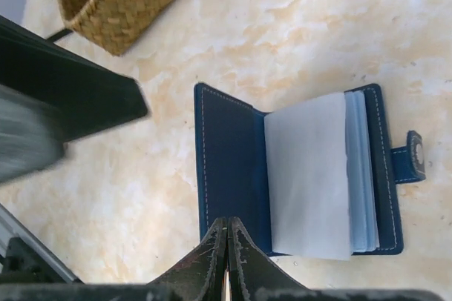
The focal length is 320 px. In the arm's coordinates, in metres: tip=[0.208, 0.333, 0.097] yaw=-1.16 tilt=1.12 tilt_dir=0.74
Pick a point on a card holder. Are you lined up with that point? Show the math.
Card holder: pixel (231, 159)
Where the gripper would land if lowered vertically: (228, 224)
Error right in the picture ≈ -0.018 m
Error up in the picture ≈ 0.038 m
Picture right, in the arm's axes = (cos(yaw), sin(yaw)) = (cos(-1.16), sin(-1.16)) = (0.399, -0.917)
Picture up, in the arm's axes = (-sin(yaw), cos(yaw)) = (0.917, 0.399)
Move = error right × picture right + error up × picture up = -0.018 × (0.399, -0.917) + 0.038 × (0.917, 0.399) = (0.028, 0.032) m
Target = tip + move = (0.208, 0.333) + (0.028, 0.032) = (0.236, 0.365) m
Length of the move = √(0.028² + 0.032²) = 0.043 m
Lined up (within 0.02 m)? 0.043 ≥ 0.02, so no
